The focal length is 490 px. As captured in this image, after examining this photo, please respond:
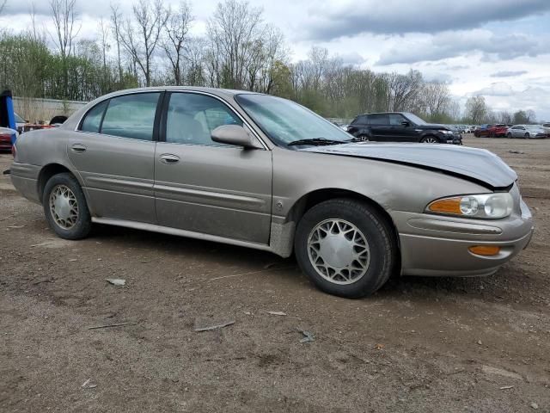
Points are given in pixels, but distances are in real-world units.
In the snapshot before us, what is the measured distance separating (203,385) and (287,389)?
0.41 meters

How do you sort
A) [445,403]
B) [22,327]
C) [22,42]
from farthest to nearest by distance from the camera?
[22,42]
[22,327]
[445,403]

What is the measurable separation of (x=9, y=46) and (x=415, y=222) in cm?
3662

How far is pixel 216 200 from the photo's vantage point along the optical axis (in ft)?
12.6

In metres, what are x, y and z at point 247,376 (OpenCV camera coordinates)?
(-0.14, 0.86, 2.47)

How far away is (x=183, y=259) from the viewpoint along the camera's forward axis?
14.3ft

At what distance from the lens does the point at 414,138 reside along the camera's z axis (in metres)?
18.5

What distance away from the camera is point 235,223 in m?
3.83

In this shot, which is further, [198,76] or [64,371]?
[198,76]

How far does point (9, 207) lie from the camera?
6.70m

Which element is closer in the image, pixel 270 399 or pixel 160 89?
pixel 270 399

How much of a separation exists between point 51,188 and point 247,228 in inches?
91.7

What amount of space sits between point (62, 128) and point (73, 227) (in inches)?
38.9

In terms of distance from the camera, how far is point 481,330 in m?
2.99

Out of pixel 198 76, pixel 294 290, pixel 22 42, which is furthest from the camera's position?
pixel 198 76

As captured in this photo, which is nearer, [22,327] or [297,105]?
[22,327]

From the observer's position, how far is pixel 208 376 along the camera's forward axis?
8.06 feet

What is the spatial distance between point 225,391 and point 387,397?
765 mm

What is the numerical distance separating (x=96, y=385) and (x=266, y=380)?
32.5 inches

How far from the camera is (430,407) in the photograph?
2.21 m

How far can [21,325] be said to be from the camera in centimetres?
302

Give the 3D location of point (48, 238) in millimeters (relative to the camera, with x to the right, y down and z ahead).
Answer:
(-2319, 330, 4996)

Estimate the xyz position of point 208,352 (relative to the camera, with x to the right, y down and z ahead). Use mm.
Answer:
(-368, 804, 2693)
